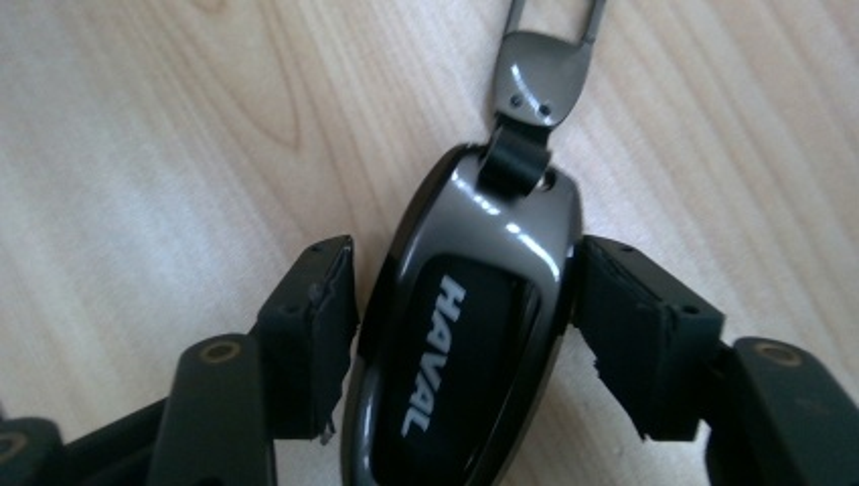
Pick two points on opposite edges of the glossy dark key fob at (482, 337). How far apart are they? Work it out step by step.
Physical size ≈ 3.9 cm
Endpoints: (371, 300), (551, 361)
Size in pixels = √((551 − 371)² + (361 − 300)²) = 190 px
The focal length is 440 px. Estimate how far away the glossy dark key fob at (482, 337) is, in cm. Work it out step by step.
Distance = focal length × physical size / size in pixels = 440 × 3.9 / 190 = 9.0 cm
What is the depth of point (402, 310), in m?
0.091
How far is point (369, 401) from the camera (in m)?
0.090
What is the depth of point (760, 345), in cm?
6.4
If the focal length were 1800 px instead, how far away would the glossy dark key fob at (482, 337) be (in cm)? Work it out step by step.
Distance = focal length × physical size / size in pixels = 1800 × 3.9 / 190 = 36.9 cm
